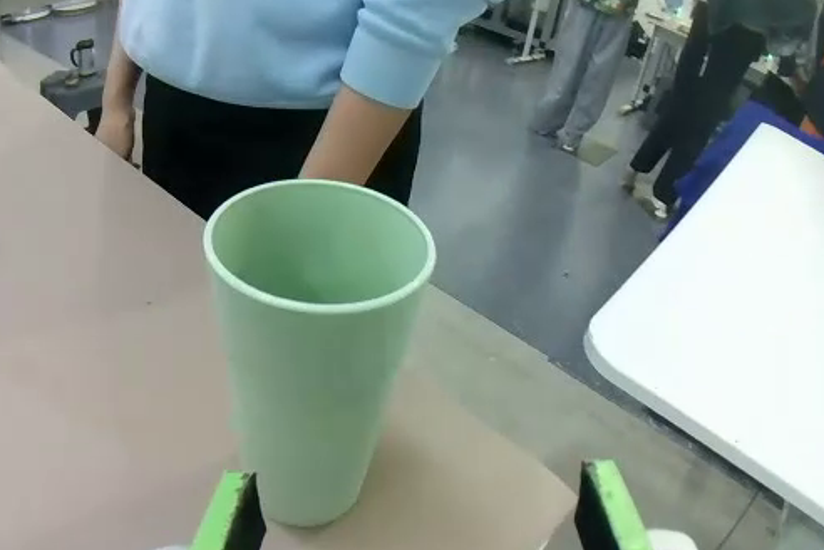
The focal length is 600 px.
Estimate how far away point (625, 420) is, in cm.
155.9
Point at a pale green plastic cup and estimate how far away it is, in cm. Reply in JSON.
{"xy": [322, 265], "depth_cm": 27.7}
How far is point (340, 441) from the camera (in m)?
0.248
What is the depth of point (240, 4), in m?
0.459
